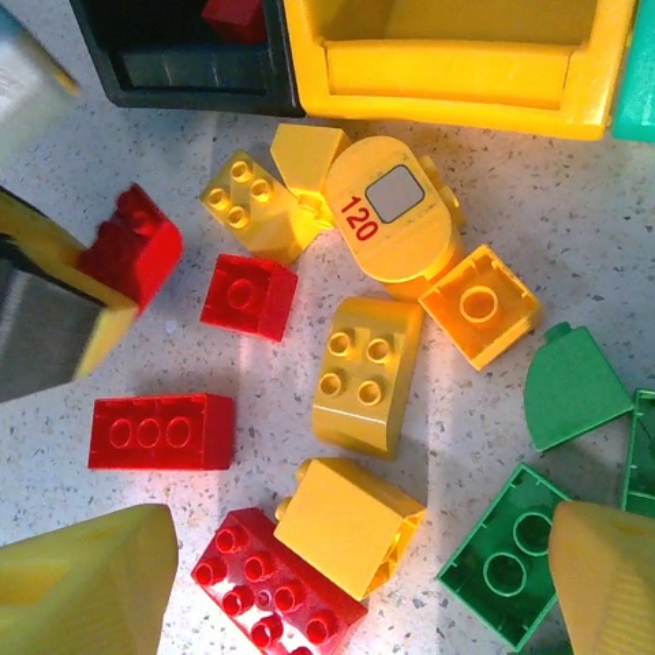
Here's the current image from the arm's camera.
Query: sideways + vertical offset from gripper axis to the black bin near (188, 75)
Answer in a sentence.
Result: The sideways and vertical offset from the gripper's axis to the black bin near (188, 75) is 3.1 inches left and 2.8 inches up.
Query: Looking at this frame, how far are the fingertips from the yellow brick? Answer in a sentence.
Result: The gap between the jaw tips and the yellow brick is about 4.4 inches.
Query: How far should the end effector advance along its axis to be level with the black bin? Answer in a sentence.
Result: Along where the gripper points, the separation between its tips and the black bin is 8.2 inches.
